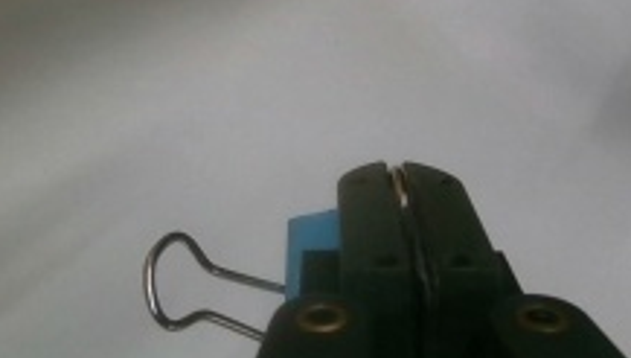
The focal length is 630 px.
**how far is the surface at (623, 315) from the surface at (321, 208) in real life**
13.4 cm.

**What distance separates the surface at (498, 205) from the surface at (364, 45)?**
9.3 cm.

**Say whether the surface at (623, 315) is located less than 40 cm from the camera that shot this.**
Yep.

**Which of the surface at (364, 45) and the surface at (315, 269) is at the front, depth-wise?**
The surface at (315, 269).

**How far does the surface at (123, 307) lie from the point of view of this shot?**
18.2 cm.

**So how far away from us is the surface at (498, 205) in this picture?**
26.1 cm.

